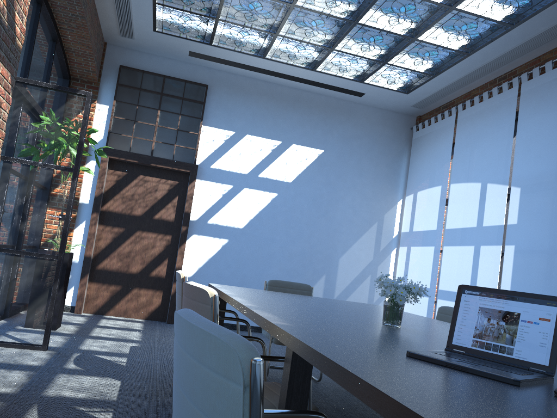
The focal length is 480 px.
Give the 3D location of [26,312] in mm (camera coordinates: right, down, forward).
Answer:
(-2314, 769, 4423)

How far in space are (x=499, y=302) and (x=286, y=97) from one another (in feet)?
21.6

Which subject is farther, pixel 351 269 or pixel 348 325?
pixel 351 269

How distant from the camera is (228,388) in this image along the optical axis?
86 centimetres

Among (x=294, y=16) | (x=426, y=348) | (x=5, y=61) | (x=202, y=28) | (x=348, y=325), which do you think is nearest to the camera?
(x=426, y=348)

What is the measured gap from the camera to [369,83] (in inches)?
289

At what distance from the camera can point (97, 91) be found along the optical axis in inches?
280

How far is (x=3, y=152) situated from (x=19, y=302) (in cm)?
139

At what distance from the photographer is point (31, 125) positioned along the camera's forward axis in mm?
4500

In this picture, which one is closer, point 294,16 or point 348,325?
point 348,325

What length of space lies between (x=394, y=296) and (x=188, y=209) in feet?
16.4

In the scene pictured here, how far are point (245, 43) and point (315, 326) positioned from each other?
5342 millimetres

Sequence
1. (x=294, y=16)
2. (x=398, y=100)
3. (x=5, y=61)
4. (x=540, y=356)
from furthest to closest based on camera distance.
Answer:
(x=398, y=100) → (x=294, y=16) → (x=5, y=61) → (x=540, y=356)

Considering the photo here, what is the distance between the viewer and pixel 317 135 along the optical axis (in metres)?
7.98

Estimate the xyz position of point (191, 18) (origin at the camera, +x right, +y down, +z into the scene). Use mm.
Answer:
(-1106, -2659, 6105)

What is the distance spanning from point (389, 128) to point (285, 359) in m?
6.86

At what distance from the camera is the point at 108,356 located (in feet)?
15.0

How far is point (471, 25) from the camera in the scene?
5.37 meters

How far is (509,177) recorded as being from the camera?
6584 mm

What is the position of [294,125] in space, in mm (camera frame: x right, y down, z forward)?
(263, -1681, 7889)

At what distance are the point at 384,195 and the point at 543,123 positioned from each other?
10.2 ft

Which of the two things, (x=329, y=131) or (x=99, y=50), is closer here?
(x=99, y=50)

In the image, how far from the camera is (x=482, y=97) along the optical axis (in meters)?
6.74
